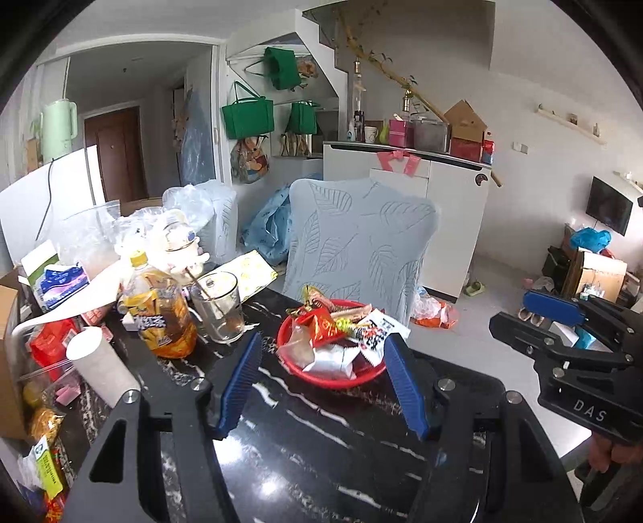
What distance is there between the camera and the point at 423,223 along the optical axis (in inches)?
22.15

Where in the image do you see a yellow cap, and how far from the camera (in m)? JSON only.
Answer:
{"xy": [138, 258], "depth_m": 0.289}

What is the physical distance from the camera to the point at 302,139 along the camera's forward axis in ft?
7.473

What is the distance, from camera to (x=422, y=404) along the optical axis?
6.9cm

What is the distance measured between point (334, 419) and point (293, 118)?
2.480m

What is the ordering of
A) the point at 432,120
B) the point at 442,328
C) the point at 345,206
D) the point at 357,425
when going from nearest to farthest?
the point at 357,425
the point at 345,206
the point at 432,120
the point at 442,328

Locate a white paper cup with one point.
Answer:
[103,364]

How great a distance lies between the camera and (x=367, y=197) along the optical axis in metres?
0.662

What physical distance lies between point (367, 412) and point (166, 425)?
0.997 feet

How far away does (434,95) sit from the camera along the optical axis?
179.6cm

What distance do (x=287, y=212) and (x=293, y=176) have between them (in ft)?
1.764

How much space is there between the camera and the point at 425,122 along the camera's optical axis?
1.146 metres

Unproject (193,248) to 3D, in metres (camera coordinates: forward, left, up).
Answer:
(0.506, 0.289, 0.055)

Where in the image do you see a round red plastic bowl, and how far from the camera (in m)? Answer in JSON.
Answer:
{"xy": [343, 384], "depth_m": 0.283}

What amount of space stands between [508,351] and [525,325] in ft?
5.227

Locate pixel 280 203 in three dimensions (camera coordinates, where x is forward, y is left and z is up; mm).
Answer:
(1724, 290, 498)

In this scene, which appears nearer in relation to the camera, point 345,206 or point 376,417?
point 376,417

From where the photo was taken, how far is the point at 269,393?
32.9 cm

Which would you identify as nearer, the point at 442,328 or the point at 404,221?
the point at 404,221

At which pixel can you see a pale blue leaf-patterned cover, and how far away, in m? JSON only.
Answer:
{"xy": [362, 241], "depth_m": 0.660}

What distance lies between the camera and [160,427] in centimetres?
6.1
